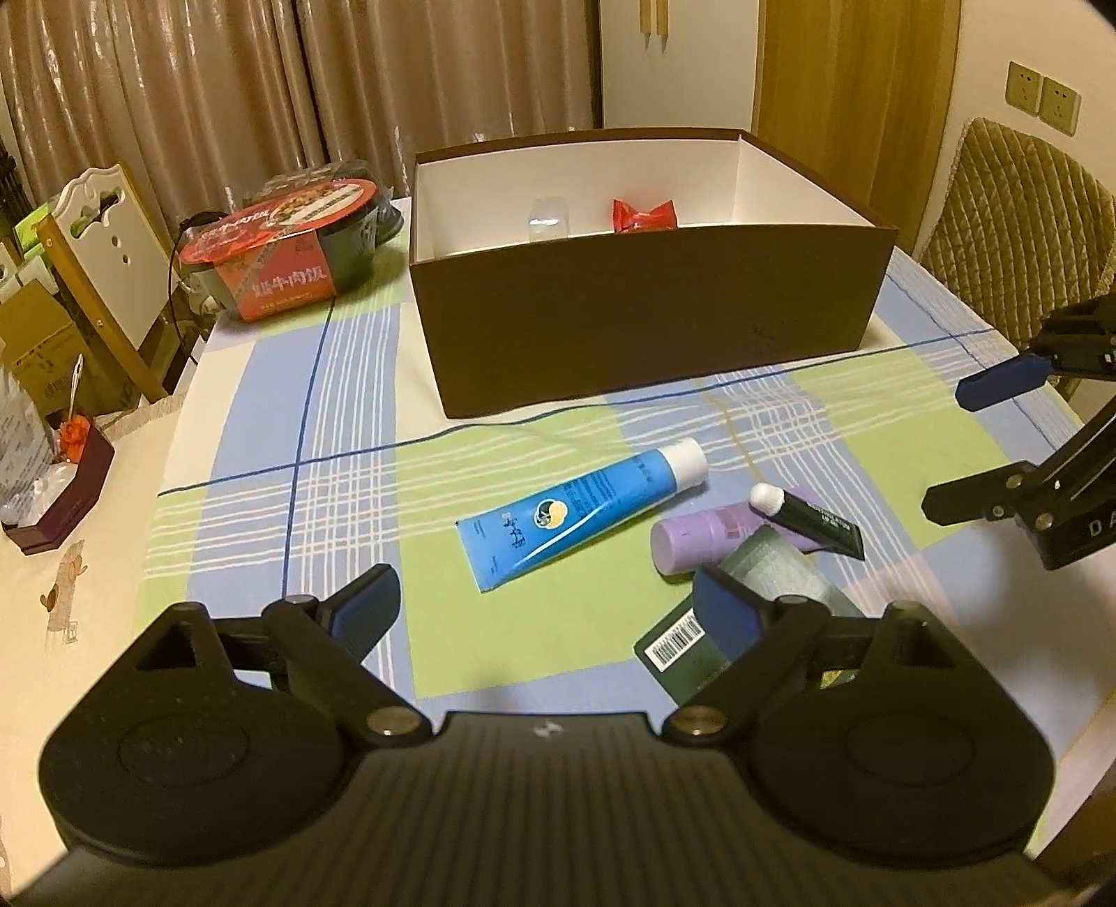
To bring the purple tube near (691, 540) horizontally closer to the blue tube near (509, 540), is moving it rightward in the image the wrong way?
Yes

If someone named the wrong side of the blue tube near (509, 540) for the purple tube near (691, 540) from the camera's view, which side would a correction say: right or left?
Right

